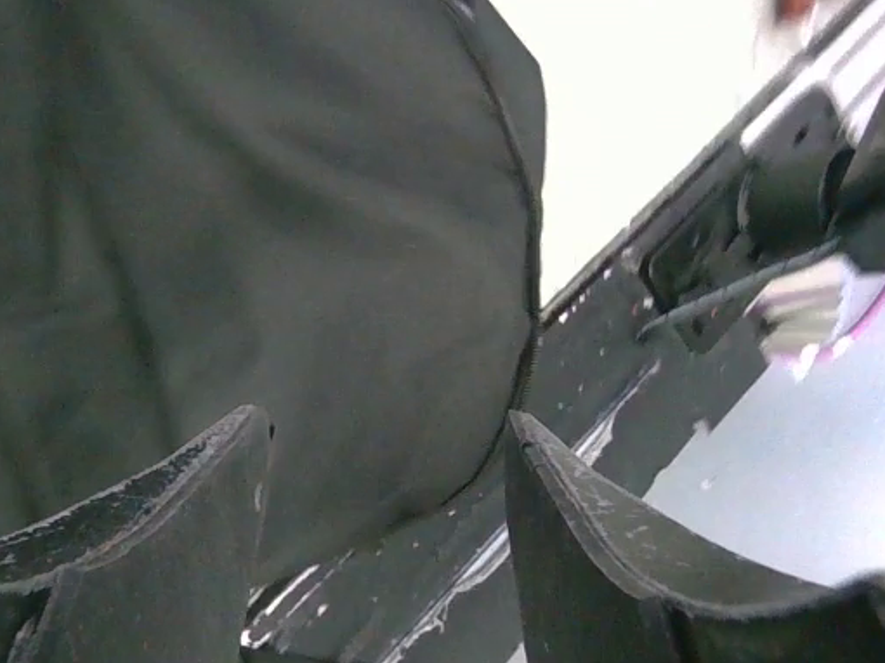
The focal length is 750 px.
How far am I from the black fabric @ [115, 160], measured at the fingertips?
roughly 169 millimetres

